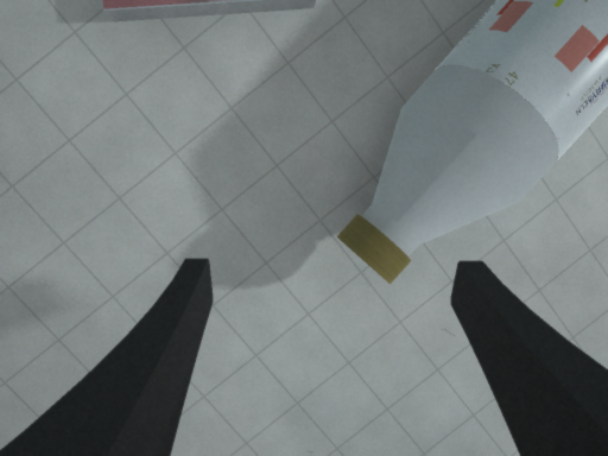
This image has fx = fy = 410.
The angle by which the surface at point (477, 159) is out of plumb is 65 deg.
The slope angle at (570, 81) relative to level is 6 deg.
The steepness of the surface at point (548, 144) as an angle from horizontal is 28 deg.
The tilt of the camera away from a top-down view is 8 deg.
